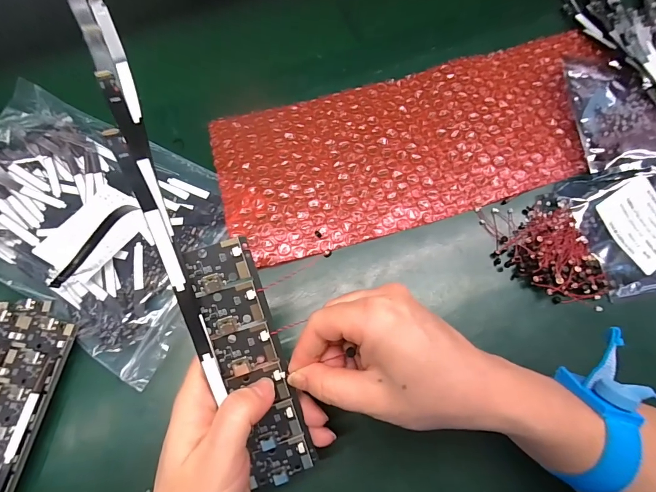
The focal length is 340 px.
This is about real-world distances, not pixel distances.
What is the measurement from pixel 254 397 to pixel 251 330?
0.031 m

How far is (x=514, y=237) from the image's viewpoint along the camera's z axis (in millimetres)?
257

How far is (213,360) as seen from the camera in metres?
0.166

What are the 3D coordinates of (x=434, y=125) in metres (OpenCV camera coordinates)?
(0.091, -0.103, 0.293)

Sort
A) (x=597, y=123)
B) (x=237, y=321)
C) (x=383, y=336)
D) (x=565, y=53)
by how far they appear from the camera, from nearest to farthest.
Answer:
(x=383, y=336) < (x=237, y=321) < (x=597, y=123) < (x=565, y=53)

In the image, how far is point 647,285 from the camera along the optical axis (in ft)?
0.788

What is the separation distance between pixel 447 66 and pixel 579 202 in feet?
0.534

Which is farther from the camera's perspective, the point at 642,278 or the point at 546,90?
the point at 546,90

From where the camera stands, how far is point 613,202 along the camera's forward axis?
25.0 centimetres

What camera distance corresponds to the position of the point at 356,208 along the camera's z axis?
26.6 centimetres

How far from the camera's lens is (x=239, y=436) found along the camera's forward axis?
0.149 metres

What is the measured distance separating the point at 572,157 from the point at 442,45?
0.513 ft

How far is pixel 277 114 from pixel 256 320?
0.198 m

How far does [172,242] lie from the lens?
0.510ft

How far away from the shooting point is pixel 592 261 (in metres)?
0.239

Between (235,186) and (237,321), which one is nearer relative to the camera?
(237,321)

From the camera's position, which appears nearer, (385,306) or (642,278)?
(385,306)

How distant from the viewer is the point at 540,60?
31.5 centimetres

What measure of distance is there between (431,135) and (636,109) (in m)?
0.166

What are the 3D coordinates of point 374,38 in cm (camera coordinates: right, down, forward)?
(4.5, -20.4, 33.6)

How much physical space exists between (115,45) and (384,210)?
194mm

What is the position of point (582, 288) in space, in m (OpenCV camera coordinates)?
(0.176, 0.029, 0.237)

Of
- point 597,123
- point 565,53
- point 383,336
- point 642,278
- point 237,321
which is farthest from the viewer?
point 565,53
